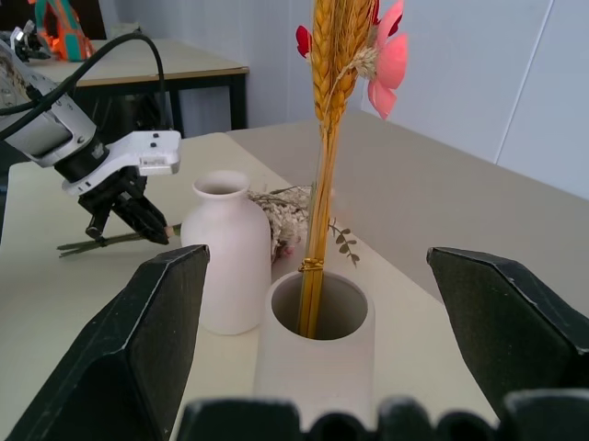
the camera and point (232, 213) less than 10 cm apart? Nope.
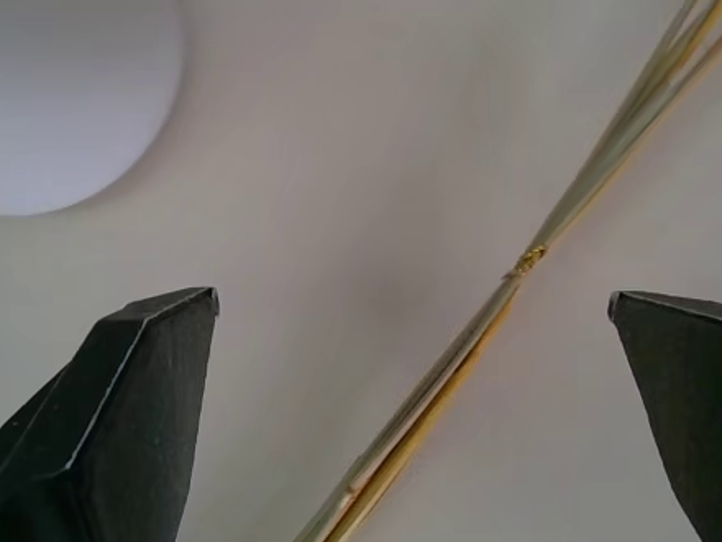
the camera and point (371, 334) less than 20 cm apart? Yep.
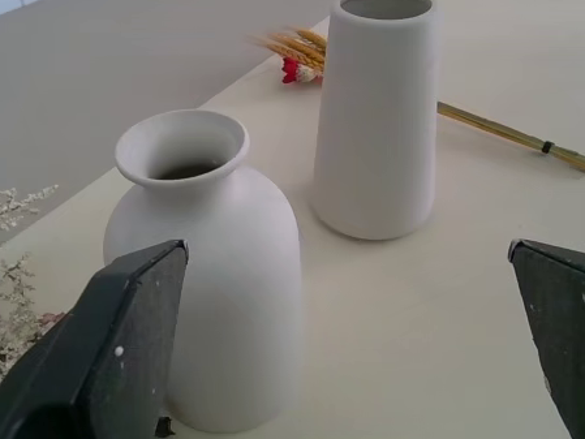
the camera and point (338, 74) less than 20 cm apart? Nope.
